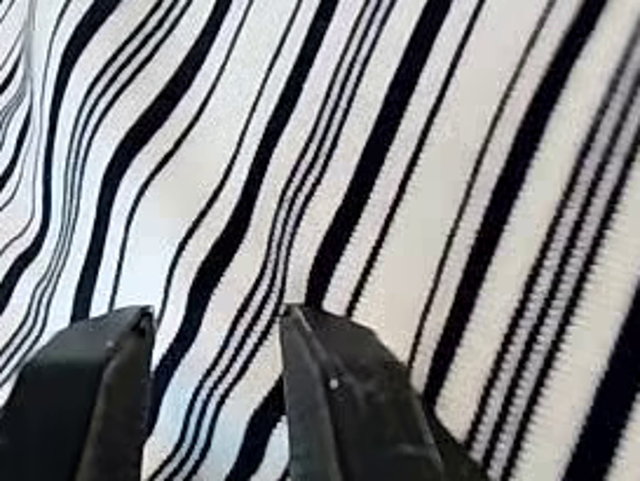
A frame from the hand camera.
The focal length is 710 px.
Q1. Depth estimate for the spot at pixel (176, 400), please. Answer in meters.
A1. 0.109 m

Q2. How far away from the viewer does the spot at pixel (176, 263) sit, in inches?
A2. 4.6 in

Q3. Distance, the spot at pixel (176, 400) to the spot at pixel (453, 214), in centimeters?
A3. 5.1 cm

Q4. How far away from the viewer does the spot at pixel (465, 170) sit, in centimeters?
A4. 10.9 cm

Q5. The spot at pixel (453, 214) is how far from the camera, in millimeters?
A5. 107 mm

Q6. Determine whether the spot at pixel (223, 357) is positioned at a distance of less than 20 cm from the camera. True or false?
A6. true

